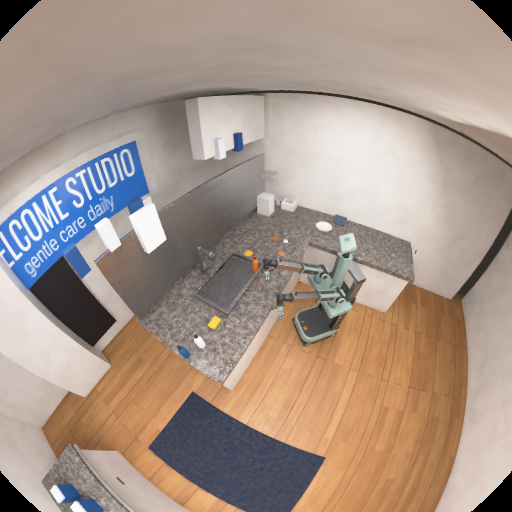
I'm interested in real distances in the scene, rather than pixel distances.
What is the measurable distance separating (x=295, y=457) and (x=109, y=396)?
8.698 ft

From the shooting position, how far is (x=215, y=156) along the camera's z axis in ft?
7.32

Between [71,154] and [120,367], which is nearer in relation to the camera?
[71,154]

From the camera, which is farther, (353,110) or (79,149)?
(353,110)

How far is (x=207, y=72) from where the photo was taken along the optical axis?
83.2 centimetres

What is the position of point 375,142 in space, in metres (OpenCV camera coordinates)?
(1.713, -1.627, 2.214)

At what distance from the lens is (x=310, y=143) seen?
9.036ft

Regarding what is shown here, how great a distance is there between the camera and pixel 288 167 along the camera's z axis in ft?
10.58

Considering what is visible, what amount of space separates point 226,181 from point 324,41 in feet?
7.43

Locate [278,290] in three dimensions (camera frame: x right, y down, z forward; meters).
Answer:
(0.248, 0.380, 2.191)

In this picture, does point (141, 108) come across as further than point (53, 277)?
Yes

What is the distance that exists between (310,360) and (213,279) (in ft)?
5.55

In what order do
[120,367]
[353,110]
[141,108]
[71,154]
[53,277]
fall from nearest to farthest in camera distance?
[71,154] → [53,277] → [141,108] → [353,110] → [120,367]

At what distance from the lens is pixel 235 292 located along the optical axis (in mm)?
2172

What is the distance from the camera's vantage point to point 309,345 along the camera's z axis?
258.8 cm

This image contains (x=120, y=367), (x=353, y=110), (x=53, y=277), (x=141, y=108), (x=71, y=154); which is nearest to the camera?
(x=71, y=154)

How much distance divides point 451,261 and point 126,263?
4.81 m

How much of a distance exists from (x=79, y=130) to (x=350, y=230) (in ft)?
13.03

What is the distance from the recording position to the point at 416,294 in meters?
3.02

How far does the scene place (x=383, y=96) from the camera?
1.26m

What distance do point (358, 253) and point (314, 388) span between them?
192.0 centimetres

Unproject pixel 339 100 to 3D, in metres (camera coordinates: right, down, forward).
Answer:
(1.180, -2.198, 2.080)

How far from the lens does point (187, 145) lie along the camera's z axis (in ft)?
9.32
